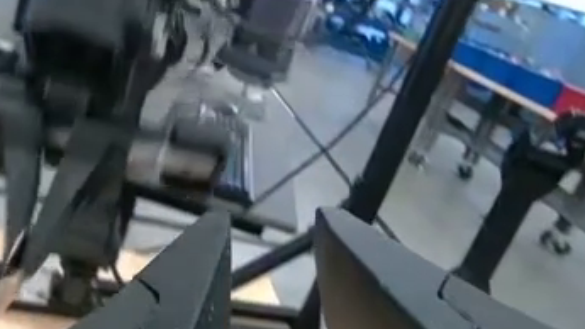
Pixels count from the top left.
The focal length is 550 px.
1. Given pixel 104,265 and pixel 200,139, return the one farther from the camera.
Pixel 104,265
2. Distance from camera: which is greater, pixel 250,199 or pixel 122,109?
Pixel 250,199
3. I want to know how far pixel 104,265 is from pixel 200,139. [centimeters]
50.8 cm
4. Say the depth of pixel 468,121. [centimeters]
515.3 cm
